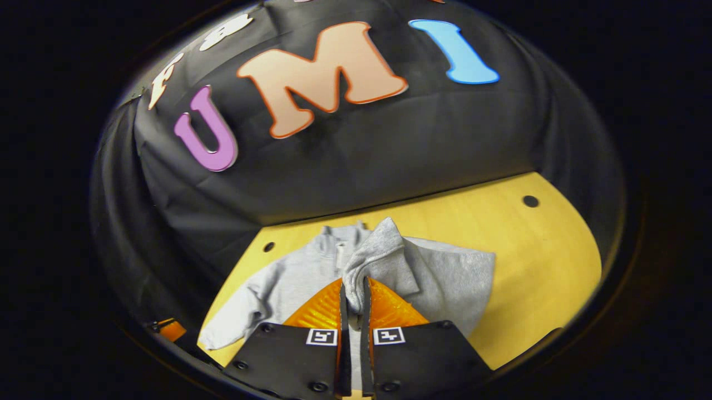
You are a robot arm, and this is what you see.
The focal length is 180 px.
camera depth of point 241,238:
64.8cm.
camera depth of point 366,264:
13.4cm.
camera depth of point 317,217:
60.1cm.
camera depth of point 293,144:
44.1cm.
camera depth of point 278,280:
37.7cm.
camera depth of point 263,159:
46.9cm.
